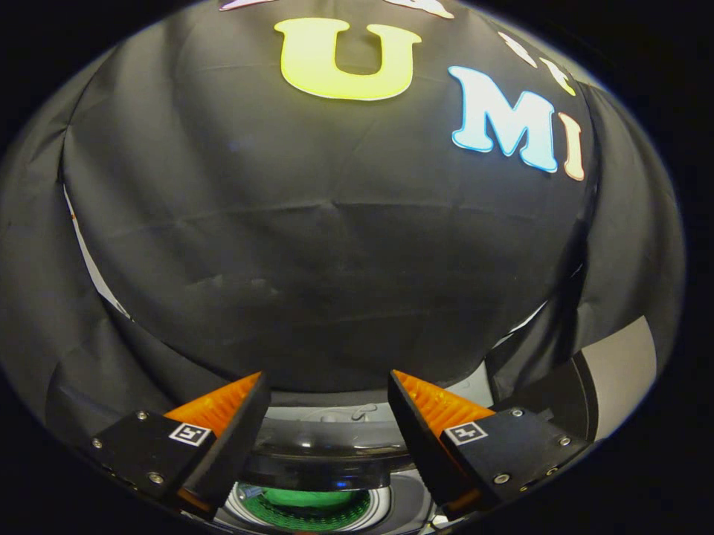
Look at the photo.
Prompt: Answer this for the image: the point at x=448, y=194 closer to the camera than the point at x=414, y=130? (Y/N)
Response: N

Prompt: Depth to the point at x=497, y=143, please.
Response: Roughly 46.5 cm from the viewpoint.

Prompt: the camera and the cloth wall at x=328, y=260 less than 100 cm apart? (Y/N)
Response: Y

